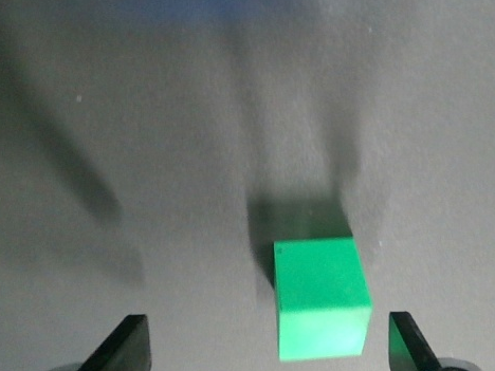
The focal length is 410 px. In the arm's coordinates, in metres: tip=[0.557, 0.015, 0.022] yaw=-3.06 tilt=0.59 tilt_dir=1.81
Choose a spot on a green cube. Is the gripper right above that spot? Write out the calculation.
Green cube: pixel (325, 307)
Spot straight below the gripper: (266, 286)
Offset right in the image ≈ 0.021 m
Offset up in the image ≈ 0.023 m (measured parallel to the ground, though from here the point appears below the landing spot)
Image right, in the arm's axes = (cos(yaw), sin(yaw)) = (cos(-3.06), sin(-3.06)) = (-0.997, -0.082)
Image up, in the arm's axes = (-sin(yaw), cos(yaw)) = (0.082, -0.997)
Move = offset right × image right + offset up × image up = 0.021 × (-0.997, -0.082) + 0.023 × (0.082, -0.997) = (-0.019, -0.025) m
Target = tip + move = (0.557, 0.015) + (-0.019, -0.025) = (0.538, -0.010) m
Length of the move = √((-0.019)² + (-0.025)²) = 0.031 m
Lined up (within 0.02 m)? 0.031 ≥ 0.02, so no
